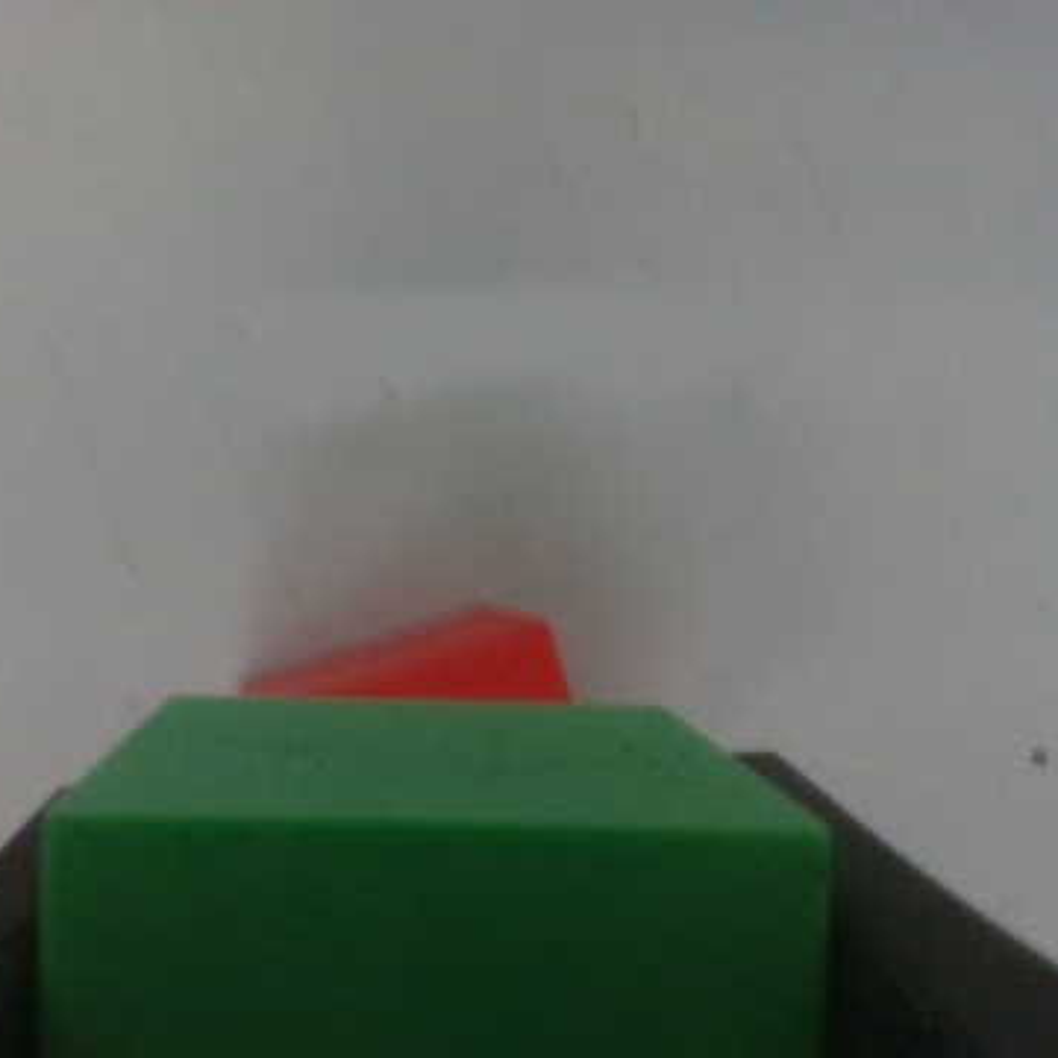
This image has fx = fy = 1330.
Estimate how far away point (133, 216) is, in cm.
25.3
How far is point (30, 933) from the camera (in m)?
0.089
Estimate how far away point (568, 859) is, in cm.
10.0
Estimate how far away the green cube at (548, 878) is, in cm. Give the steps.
True size ≈ 5.5 cm
Edge pixels: (42, 878), (827, 878)
Size in pixels = 827 - 42 = 785 px
Distance from the camera = focal length × true size / size in pixels = 1330 × 5.5 / 785 = 9.3 cm
